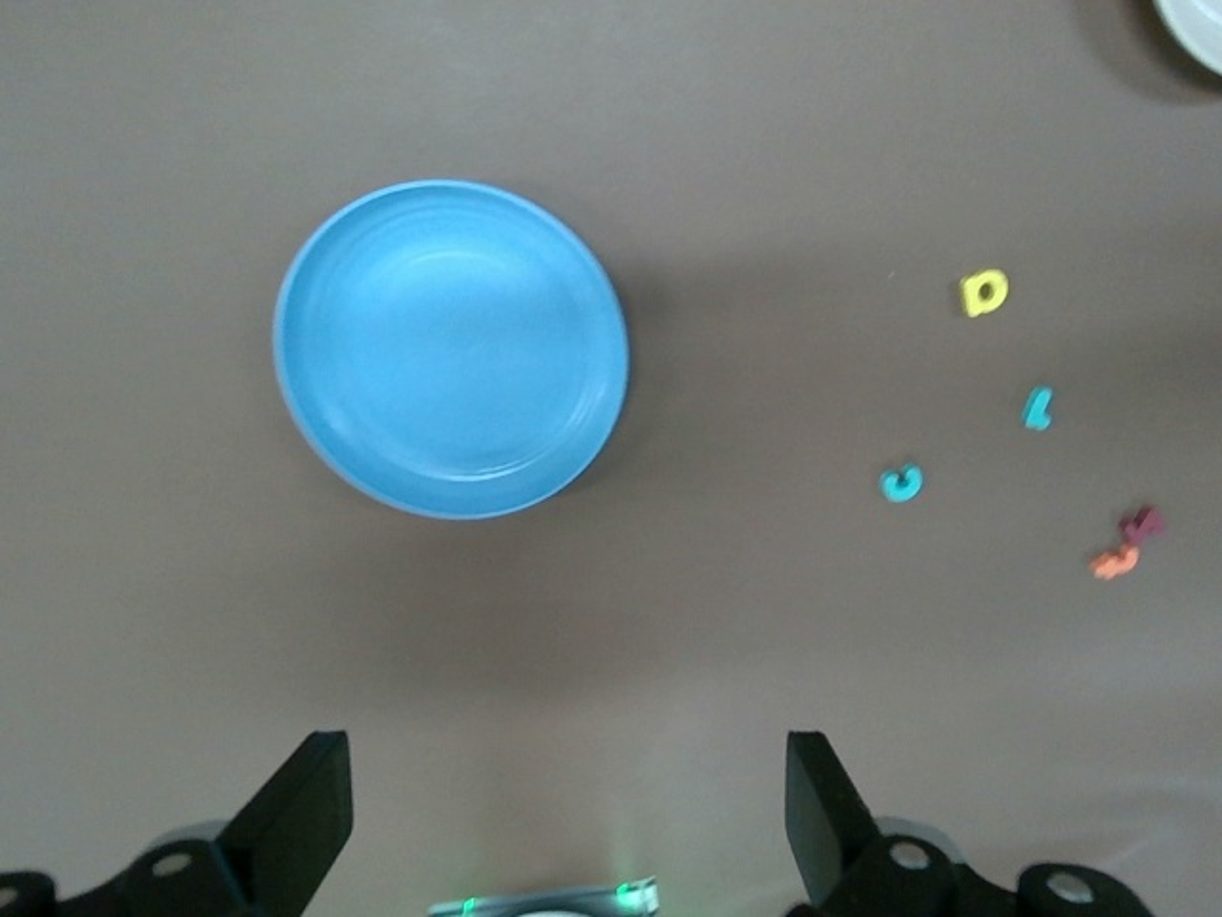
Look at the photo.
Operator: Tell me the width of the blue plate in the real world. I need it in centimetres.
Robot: 19.7
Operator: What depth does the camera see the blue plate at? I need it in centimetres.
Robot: 43.5
